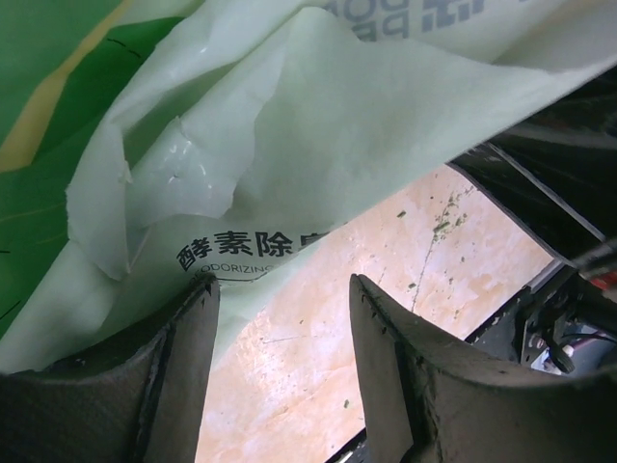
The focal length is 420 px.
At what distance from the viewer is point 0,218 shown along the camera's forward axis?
10.3cm

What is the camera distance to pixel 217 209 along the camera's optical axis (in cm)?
11.4

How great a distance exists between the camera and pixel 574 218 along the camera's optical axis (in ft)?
0.488

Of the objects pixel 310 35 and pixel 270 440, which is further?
pixel 270 440

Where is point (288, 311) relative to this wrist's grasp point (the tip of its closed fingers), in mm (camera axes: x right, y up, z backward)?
(1, -16, -34)

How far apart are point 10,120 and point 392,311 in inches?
4.24

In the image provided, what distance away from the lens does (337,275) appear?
0.643ft

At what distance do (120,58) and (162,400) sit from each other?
0.287 feet

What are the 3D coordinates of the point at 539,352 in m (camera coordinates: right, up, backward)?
(0.207, -0.109, -0.385)

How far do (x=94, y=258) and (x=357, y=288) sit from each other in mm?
76

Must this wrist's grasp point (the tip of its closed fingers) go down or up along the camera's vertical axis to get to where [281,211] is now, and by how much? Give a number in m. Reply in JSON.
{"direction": "up", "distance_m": 0.025}

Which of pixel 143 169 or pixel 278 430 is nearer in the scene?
pixel 143 169

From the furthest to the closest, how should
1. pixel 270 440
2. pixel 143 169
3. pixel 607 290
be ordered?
pixel 270 440, pixel 607 290, pixel 143 169

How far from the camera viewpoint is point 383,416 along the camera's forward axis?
99 millimetres

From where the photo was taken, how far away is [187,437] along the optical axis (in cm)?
10.3

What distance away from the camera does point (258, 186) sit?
114 millimetres

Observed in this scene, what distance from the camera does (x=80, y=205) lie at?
87 mm

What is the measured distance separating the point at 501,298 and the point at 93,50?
12.25 inches

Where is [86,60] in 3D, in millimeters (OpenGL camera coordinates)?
(-58, 44, -104)

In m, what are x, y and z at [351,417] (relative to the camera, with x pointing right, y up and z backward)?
(0.025, -0.109, -0.245)

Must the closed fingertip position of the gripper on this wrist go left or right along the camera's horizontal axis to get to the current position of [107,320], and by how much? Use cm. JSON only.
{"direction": "left", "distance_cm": 4.4}

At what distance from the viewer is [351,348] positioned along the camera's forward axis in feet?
0.729

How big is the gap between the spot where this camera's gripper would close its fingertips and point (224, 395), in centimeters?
6.4

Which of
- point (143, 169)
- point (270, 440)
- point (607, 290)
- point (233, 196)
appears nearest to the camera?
point (143, 169)

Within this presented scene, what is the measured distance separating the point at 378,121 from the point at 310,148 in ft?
0.059

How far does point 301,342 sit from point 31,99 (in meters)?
0.145
